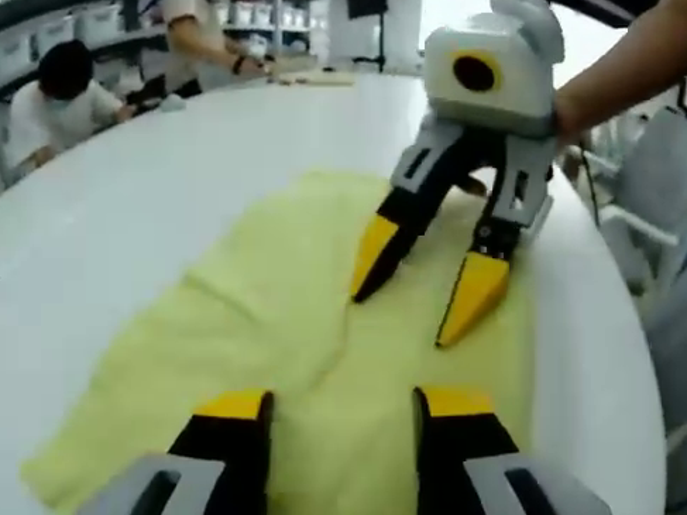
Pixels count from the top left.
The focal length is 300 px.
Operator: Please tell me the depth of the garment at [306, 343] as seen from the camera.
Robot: around 0.148 meters
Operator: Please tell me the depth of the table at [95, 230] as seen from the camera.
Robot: around 0.231 meters
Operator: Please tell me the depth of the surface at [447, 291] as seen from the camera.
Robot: around 0.176 meters
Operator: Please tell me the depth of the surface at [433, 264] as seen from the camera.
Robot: around 0.195 meters
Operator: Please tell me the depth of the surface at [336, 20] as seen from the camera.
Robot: around 3.878 meters
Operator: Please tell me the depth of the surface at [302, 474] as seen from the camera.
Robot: around 0.097 meters
